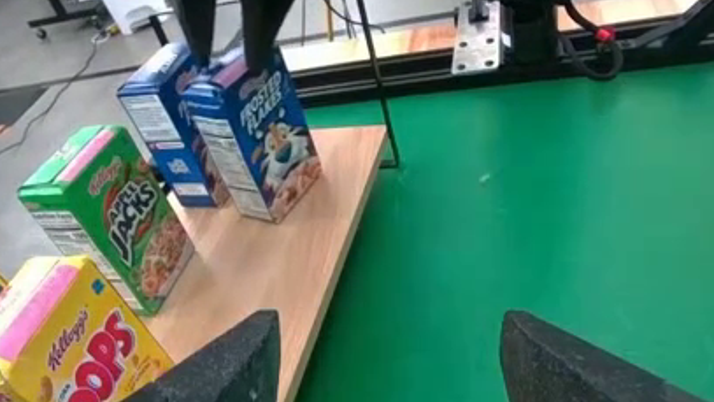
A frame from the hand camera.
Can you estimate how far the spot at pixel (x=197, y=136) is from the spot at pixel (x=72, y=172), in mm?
127mm
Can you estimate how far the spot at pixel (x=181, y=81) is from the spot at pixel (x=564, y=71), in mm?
386mm
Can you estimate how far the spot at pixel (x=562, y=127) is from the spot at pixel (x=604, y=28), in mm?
139mm
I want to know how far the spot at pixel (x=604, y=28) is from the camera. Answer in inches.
23.8in
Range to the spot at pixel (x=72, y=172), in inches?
13.8in
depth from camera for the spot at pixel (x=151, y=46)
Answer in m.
3.423m
